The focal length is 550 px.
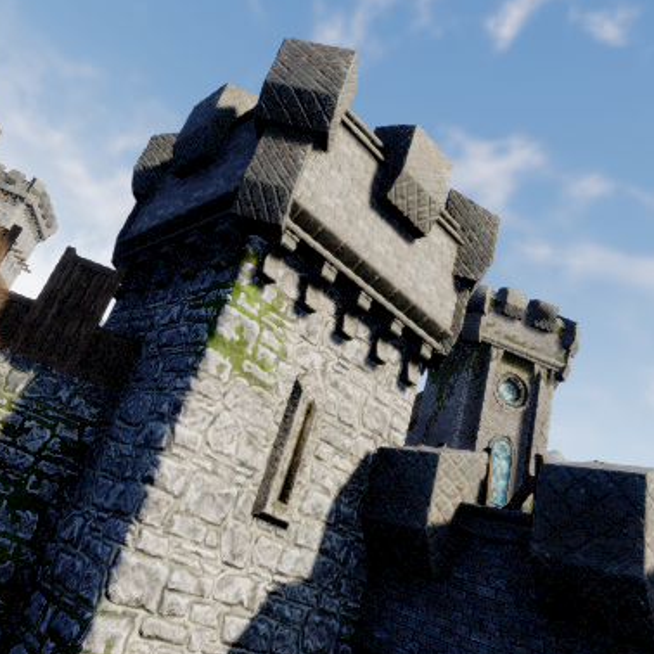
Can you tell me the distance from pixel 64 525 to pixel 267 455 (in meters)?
3.27

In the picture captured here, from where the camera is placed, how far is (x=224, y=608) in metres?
8.06

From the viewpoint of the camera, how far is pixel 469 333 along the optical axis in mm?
35006

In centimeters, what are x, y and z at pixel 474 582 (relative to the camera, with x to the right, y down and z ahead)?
(221, 382, 889)

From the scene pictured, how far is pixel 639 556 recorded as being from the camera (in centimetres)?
701

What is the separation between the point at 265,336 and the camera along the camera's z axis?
29.4 feet

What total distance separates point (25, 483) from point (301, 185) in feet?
21.7

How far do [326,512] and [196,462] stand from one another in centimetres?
276

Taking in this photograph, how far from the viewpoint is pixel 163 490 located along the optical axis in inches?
296

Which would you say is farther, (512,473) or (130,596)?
(512,473)

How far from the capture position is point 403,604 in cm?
948

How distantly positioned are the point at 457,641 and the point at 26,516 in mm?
6836

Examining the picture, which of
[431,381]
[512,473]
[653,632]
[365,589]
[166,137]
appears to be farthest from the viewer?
[431,381]

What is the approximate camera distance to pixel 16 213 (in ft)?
201

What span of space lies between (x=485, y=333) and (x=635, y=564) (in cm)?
2874

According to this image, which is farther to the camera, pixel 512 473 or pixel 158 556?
pixel 512 473

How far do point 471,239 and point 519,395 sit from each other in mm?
24941

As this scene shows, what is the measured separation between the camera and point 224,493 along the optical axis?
26.9ft

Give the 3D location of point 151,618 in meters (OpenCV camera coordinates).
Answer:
(-2.29, 3.73, 7.28)

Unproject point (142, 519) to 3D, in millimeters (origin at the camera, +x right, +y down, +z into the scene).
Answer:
(-2442, 2512, 7319)

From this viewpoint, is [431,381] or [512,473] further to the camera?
[431,381]

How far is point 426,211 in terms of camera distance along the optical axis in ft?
35.8

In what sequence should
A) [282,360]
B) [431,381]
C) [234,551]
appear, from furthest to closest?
1. [431,381]
2. [282,360]
3. [234,551]
